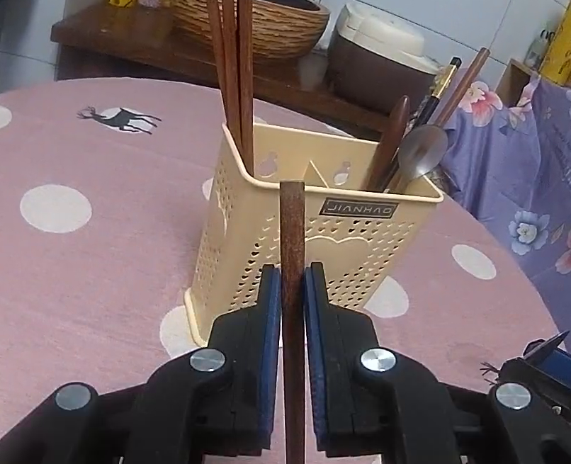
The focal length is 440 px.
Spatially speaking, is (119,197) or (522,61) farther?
(522,61)

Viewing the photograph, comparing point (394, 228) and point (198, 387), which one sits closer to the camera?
point (198, 387)

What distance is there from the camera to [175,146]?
518 millimetres

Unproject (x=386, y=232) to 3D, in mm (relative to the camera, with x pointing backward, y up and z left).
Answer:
(-280, -1, -66)

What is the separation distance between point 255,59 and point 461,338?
0.707 m

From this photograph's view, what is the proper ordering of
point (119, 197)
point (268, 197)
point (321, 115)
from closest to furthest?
point (268, 197) → point (119, 197) → point (321, 115)

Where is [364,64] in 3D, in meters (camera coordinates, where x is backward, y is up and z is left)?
(-0.805, 0.329, -0.157)

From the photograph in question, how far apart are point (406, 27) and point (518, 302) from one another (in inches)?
26.33

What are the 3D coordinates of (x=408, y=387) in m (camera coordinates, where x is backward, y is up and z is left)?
(-0.071, -0.028, -0.021)

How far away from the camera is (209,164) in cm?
51.3

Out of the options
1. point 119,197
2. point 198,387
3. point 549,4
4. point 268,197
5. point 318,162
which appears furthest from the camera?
point 549,4

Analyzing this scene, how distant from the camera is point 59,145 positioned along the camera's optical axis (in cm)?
43.7

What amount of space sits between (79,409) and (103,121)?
1.679ft

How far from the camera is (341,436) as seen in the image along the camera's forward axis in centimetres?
6.6

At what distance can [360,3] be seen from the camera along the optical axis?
115.6 centimetres

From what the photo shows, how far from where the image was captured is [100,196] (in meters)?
0.402

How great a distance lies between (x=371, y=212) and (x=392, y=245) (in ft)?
0.146

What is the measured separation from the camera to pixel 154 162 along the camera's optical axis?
18.76 inches

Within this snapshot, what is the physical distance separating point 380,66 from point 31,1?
78.3 cm

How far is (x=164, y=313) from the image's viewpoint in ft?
1.066

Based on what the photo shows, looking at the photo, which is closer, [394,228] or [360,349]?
[360,349]

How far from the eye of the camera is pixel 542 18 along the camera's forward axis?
116.9cm

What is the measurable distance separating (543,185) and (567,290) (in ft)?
1.092
